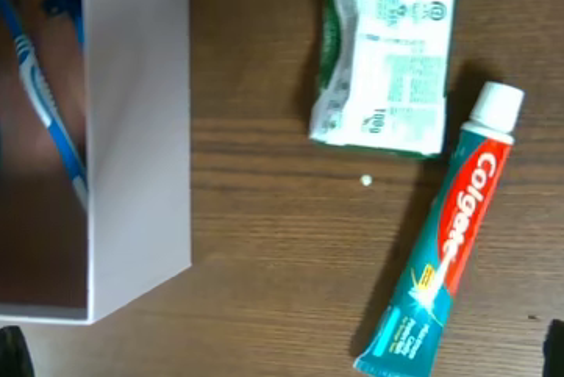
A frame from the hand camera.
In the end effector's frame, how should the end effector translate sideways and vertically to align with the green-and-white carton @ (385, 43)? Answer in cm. Move 4.6 cm right and 3.1 cm up.
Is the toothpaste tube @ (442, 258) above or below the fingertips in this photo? In the photo, the toothpaste tube @ (442, 258) is above the fingertips.
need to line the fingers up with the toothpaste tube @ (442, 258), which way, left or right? I'd say right.
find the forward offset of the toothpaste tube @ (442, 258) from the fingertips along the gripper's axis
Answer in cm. Around 11.5 cm forward.
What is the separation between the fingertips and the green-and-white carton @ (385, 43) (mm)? 152 mm from the fingertips.
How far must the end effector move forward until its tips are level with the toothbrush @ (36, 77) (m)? Looks like 0.202 m.
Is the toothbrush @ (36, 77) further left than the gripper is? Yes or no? Yes.
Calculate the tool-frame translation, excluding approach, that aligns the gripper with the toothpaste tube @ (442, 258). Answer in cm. It's 7.4 cm right and 5.8 cm down in the gripper's frame.
